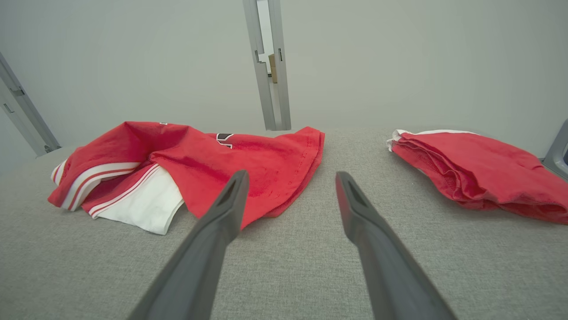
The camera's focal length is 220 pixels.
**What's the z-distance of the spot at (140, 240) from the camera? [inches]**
9.5 in

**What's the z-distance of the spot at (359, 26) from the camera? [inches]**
23.5 in

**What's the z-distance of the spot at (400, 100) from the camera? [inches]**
27.2 in

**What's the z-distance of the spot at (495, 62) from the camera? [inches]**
23.7 in

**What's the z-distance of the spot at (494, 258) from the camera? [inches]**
7.3 in

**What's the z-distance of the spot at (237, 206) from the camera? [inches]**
3.4 in

